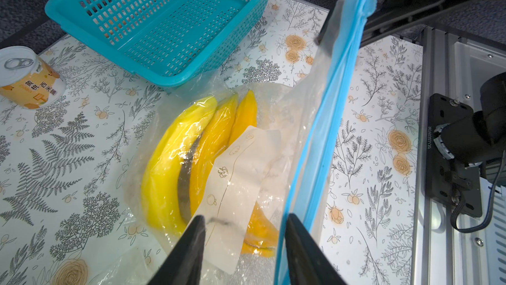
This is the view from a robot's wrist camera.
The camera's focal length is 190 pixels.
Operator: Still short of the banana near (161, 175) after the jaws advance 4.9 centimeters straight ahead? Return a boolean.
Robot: True
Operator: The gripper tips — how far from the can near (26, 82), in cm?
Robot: 38.4 centimeters
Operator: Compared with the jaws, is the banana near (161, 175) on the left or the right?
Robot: Left
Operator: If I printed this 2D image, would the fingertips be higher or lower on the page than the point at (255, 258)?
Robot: Higher
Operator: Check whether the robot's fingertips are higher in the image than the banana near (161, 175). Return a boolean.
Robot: False
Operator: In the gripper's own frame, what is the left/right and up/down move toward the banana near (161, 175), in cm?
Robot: Left 8.9 centimeters; down 5.7 centimeters
